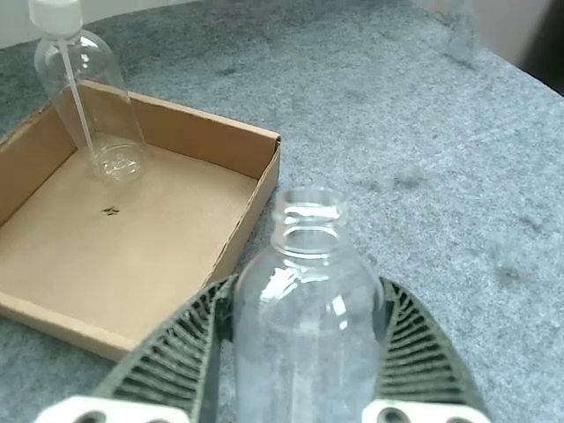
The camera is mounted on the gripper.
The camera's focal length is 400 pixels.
[request] For this image, is pixel (472, 226) less than 200 millimetres away from the camera?
[reply] no
[request] what's the gap in depth from pixel (44, 208) to pixel (163, 68)
[reply] With pixel (44, 208) set to zero depth, pixel (163, 68) sits at 99 millimetres.
[request] If I'm looking through this camera, how far away is the cardboard box at pixel (256, 141)?
[reply] The z-distance from the camera to the cardboard box at pixel (256, 141) is 260 millimetres.
[request] Assess if pixel (452, 196) is at a larger distance from the camera than pixel (448, 324).
[reply] yes
[request] Which sits in front relative to the camera, pixel (229, 160) or pixel (543, 365)?
[reply] Of pixel (229, 160) and pixel (543, 365), the shallower in depth is pixel (543, 365).
